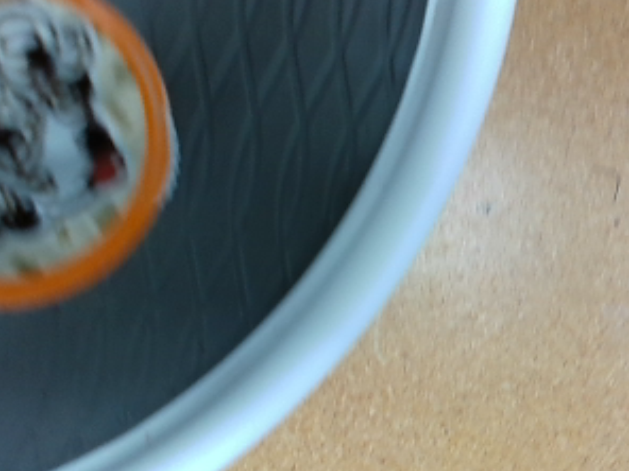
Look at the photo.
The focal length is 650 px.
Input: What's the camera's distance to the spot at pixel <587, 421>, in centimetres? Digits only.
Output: 31.7
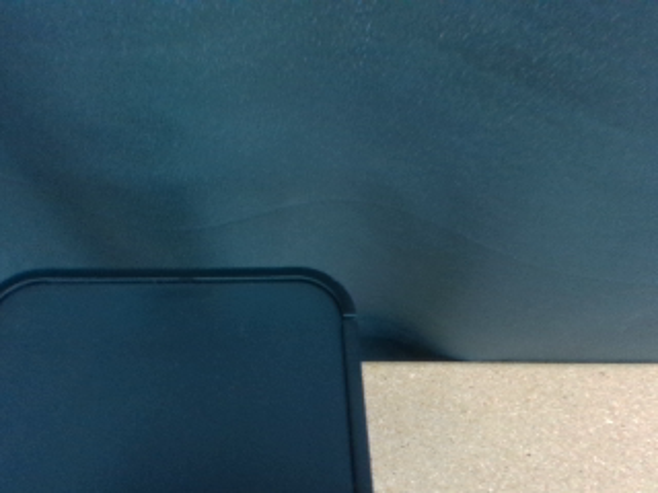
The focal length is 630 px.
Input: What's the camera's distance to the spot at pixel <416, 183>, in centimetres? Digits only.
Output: 33.7
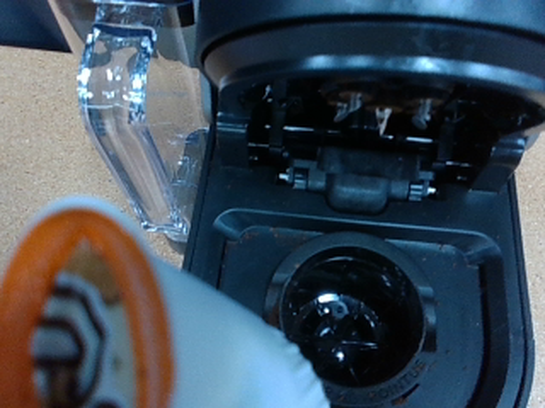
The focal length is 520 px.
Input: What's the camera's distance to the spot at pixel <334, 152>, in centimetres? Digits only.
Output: 16.6
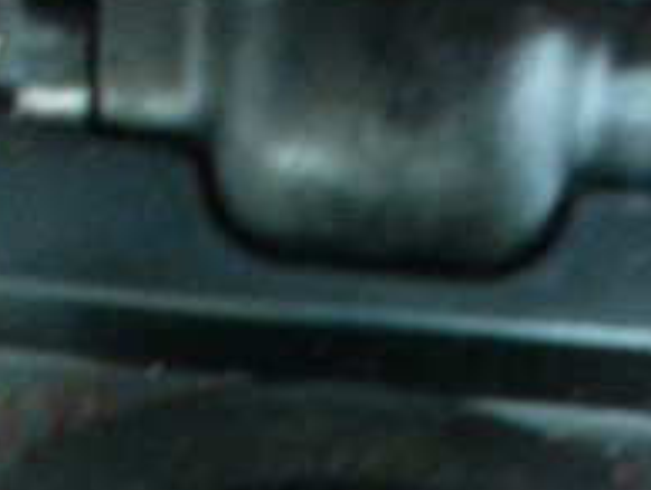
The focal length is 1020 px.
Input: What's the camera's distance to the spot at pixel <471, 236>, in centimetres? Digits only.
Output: 6.1
